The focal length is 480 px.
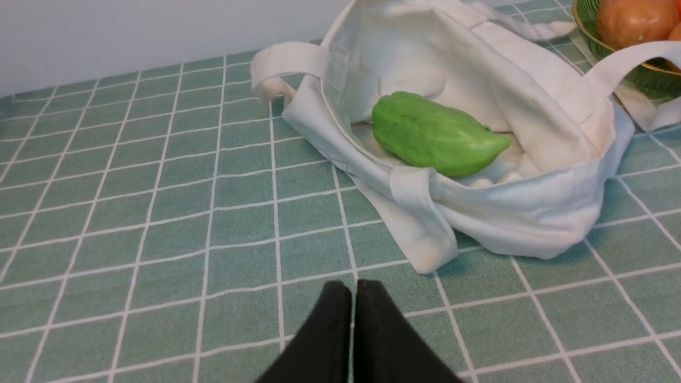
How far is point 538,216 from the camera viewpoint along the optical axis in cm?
26.4

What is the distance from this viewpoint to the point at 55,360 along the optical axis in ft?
0.880

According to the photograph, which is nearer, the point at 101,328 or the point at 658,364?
the point at 658,364

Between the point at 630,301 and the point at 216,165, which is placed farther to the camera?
the point at 216,165

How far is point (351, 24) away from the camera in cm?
37.6

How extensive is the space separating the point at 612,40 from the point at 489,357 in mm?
314

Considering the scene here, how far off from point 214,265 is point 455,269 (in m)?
0.151

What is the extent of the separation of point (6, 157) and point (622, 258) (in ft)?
1.591

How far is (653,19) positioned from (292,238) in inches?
13.48

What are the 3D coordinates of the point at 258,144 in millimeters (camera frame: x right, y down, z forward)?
(-70, -44, 400)

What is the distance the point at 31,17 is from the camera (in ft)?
1.526

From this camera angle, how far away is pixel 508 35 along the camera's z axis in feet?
1.176

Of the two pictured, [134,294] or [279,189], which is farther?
[279,189]

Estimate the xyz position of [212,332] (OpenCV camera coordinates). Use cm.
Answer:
(-7.4, 7.6, 27.1)

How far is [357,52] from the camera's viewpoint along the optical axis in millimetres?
395

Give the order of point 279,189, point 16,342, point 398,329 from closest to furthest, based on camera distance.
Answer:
point 398,329
point 16,342
point 279,189

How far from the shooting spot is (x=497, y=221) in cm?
27.1

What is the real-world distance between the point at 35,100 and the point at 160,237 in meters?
0.280

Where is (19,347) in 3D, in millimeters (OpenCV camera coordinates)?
(-186, 86, 277)

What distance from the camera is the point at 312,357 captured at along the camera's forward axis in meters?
0.080

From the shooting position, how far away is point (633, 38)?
1.302 feet

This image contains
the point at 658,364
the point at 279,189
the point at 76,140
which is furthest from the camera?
the point at 76,140

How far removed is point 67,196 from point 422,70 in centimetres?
29.9
